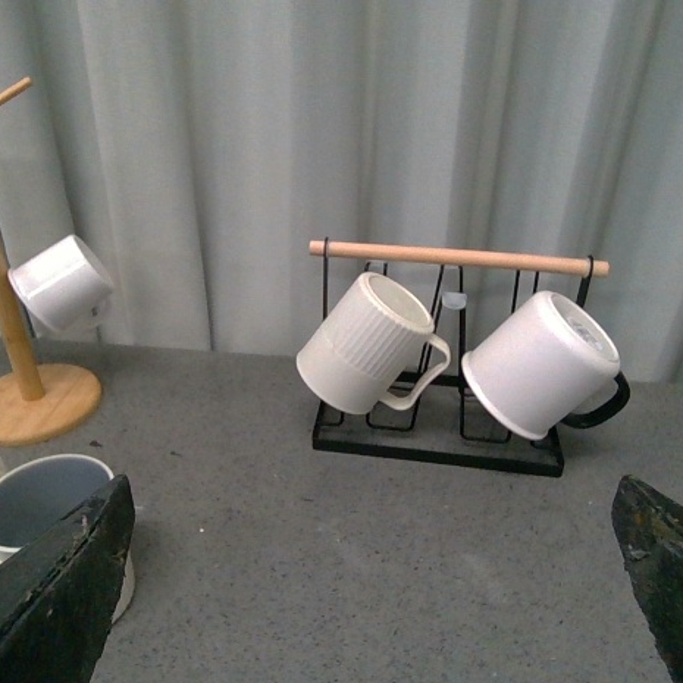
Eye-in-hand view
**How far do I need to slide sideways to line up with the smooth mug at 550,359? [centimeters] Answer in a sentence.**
The side offset from the fingertips to the smooth mug at 550,359 works out to 16.6 cm right.

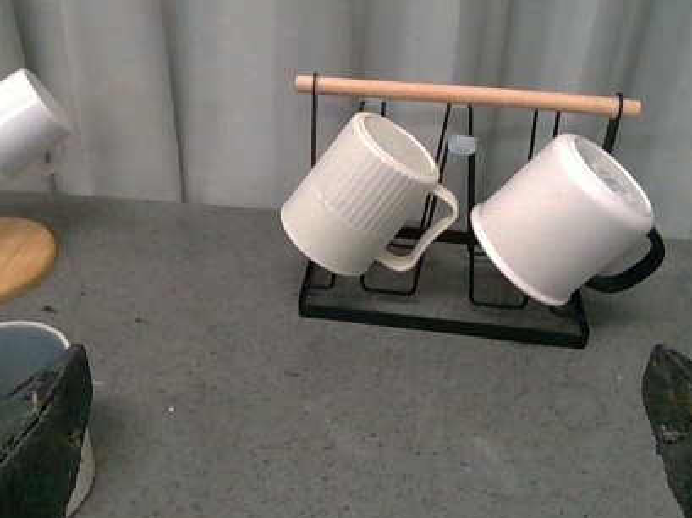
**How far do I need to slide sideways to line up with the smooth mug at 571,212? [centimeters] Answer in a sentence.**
The side offset from the fingertips to the smooth mug at 571,212 works out to 16.6 cm right.

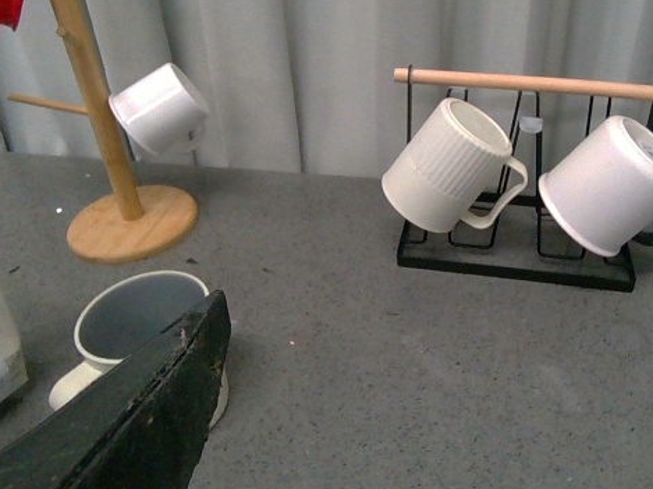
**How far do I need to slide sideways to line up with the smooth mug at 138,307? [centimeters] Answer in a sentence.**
The side offset from the fingertips to the smooth mug at 138,307 works out to 19.5 cm left.

